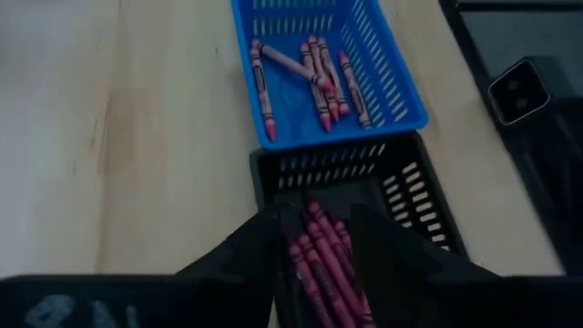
The maroon crayon seen at (302, 269) sits 10.2 cm from the gripper's fingertips.
The magenta crayon seen at (306, 55) sits 19.7 cm from the gripper's fingertips.
